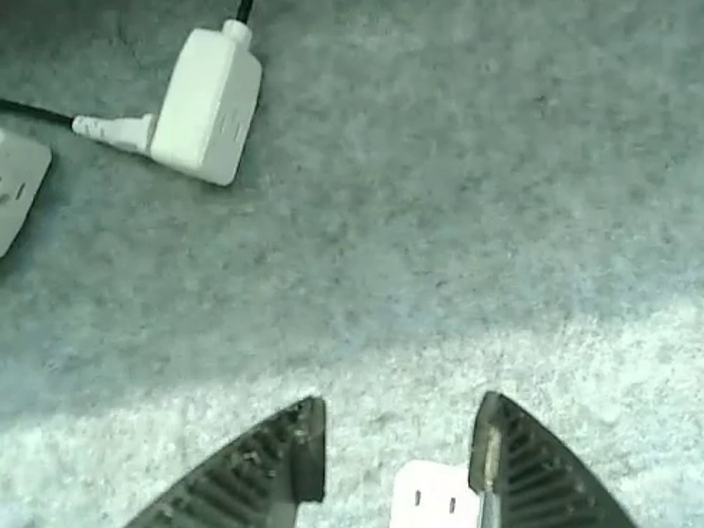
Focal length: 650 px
Input: What's the depth to the point at (286, 306)? Tell me briefly.
Output: I'd estimate 24.7 cm.
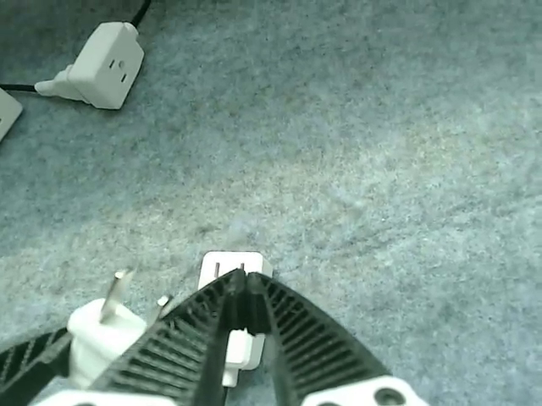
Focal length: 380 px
Input: What's the depth to the point at (118, 164)? Tell me briefly.
Output: I'd estimate 23.3 cm.
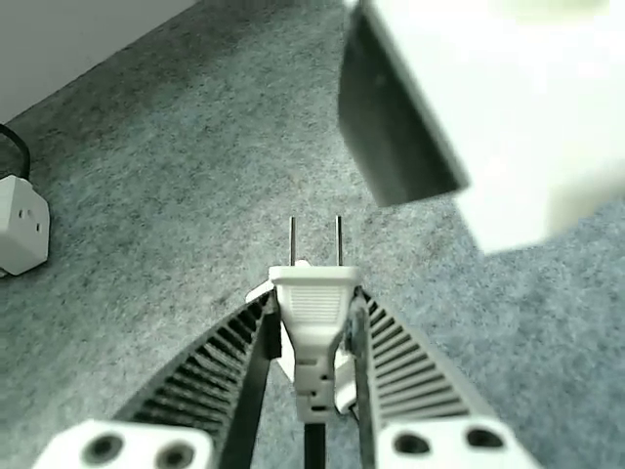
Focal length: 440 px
Input: What's the depth to the point at (170, 269)? Tell me briefly.
Output: I'd estimate 21.5 cm.
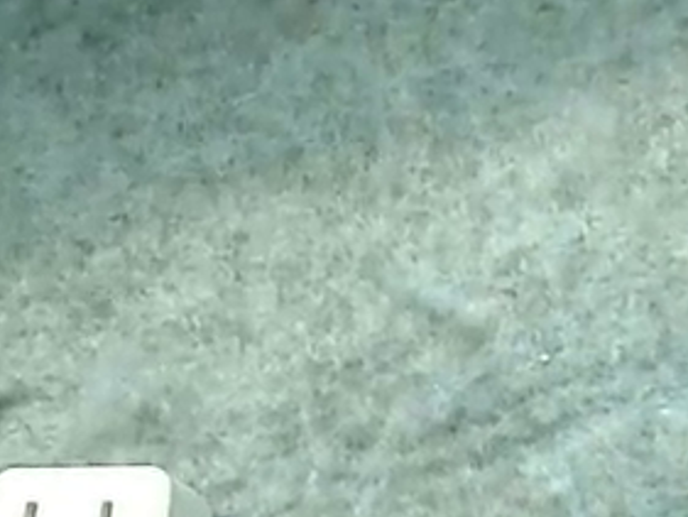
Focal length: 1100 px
Input: What's the depth to the point at (94, 55)? Tell me briefly.
Output: I'd estimate 22.6 cm.
